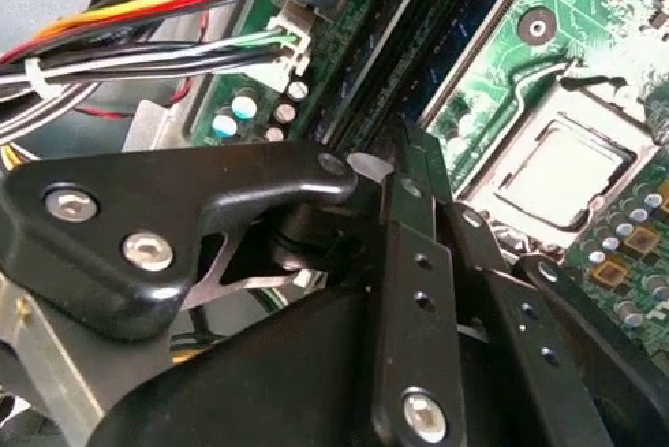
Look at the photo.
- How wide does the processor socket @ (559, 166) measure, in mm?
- 55 mm or so.
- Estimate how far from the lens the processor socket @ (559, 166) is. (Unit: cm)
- 18.6 cm, roughly.
